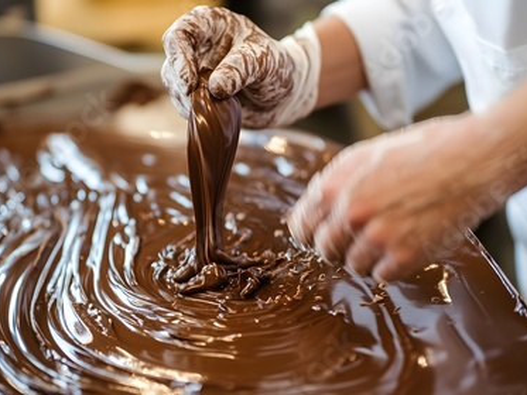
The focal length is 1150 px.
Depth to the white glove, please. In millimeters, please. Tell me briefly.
Along the camera's viewing axis, the white glove is 966 millimetres out.
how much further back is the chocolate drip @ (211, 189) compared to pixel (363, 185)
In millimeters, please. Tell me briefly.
Relative to pixel (363, 185), the chocolate drip @ (211, 189) is further back by 152 millimetres.
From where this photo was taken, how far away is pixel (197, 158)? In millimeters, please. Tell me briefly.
The z-distance from the camera to pixel (197, 158) is 947 millimetres.
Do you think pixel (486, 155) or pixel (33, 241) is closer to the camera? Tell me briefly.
Of the two, pixel (486, 155) and pixel (33, 241), the one nearest the camera is pixel (486, 155).
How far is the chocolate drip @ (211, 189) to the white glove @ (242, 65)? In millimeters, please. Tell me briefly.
The straight-line distance between the chocolate drip @ (211, 189) and the white glove @ (242, 65) is 109 millimetres.
